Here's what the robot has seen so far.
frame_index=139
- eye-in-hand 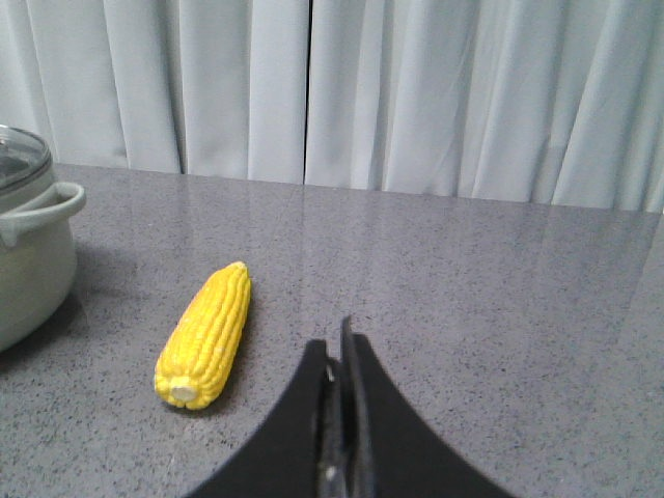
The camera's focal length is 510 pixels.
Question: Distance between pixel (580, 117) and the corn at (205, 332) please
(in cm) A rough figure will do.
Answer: 63 cm

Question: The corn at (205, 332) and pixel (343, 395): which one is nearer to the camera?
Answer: Pixel (343, 395)

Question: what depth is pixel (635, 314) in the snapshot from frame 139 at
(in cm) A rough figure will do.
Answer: 52 cm

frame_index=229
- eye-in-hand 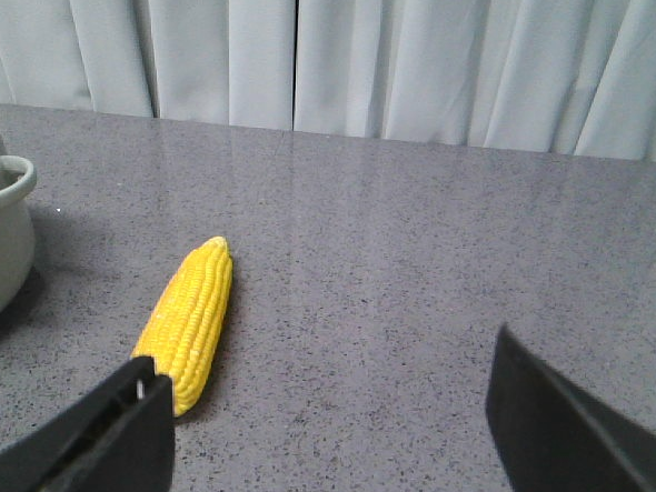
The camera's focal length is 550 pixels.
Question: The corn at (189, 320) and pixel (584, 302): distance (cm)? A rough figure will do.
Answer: 34 cm

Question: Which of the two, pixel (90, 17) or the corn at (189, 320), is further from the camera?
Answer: Pixel (90, 17)

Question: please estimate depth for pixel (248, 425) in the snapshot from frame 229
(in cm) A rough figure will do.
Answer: 36 cm

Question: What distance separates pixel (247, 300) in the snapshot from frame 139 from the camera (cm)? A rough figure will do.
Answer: 46 cm

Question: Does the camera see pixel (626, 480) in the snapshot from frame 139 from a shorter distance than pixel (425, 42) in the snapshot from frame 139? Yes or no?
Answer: Yes

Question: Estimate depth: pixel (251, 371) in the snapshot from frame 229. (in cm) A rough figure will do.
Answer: 40 cm

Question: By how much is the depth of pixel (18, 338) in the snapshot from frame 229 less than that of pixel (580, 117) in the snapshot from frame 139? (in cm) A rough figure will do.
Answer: 34 cm

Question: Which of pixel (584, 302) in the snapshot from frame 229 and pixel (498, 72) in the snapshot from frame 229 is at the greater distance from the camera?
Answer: Pixel (498, 72) in the snapshot from frame 229

